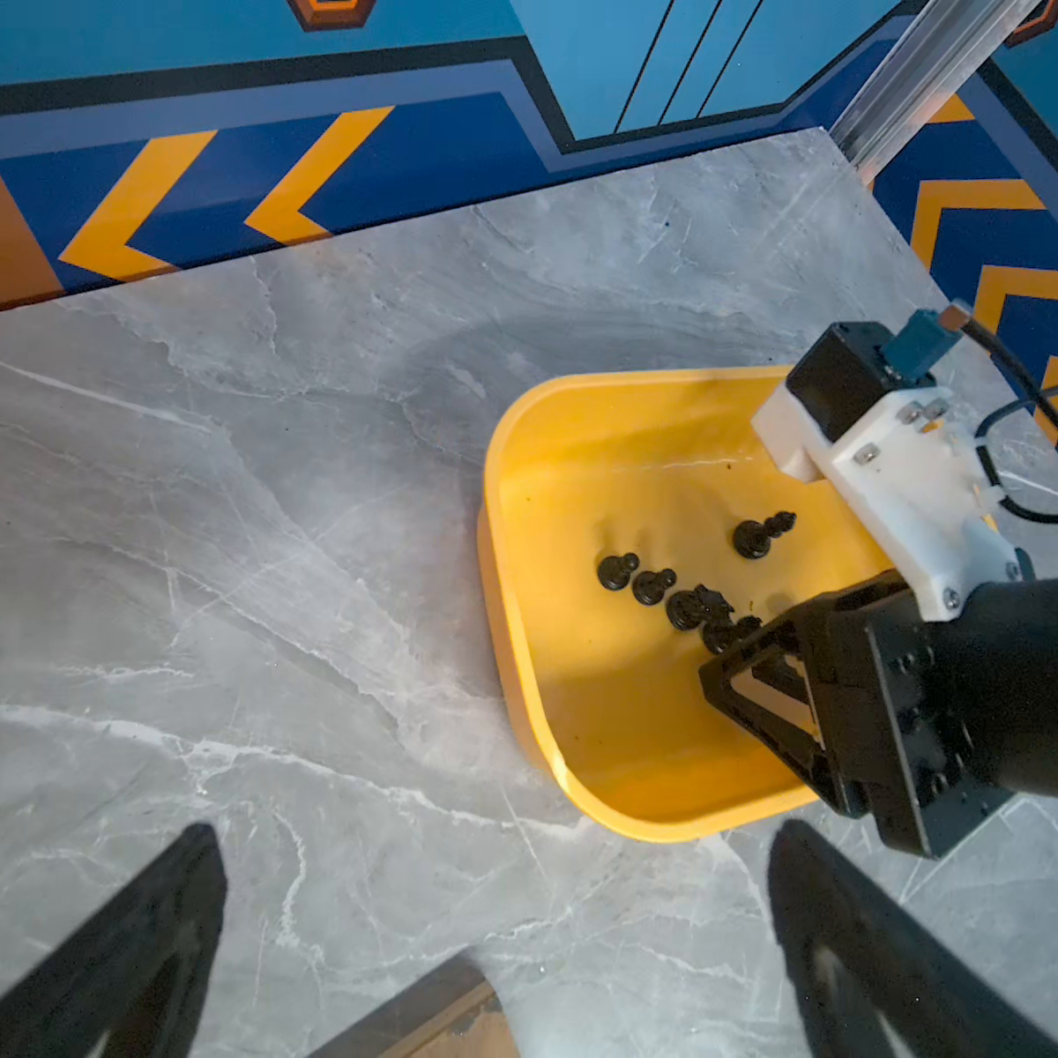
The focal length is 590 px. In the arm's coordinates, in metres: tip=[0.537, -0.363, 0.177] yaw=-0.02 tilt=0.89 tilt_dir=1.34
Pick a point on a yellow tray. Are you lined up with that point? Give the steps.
Yellow tray: at (623, 460)
Going straight down, the gripper lands at: (390, 817)
Error right in the picture ≈ 0.105 m
Error up in the picture ≈ 0.153 m
Picture right, in the arm's axes = (cos(yaw), sin(yaw)) = (cos(-0.02), sin(-0.02)) = (1.000, -0.020)
Picture up, in the arm's axes = (-sin(yaw), cos(yaw)) = (0.020, 1.000)
Move = error right * picture right + error up * picture up = 0.105 * (1.000, -0.020) + 0.153 * (0.020, 1.000) = (0.108, 0.151) m
Goal = tip + move = (0.537, -0.363) + (0.108, 0.151) = (0.645, -0.212) m
Length of the move = sqrt(0.108^2 + 0.151^2) = 0.186 m
Lined up (within 0.02 m)? 0.186 >= 0.02, so no
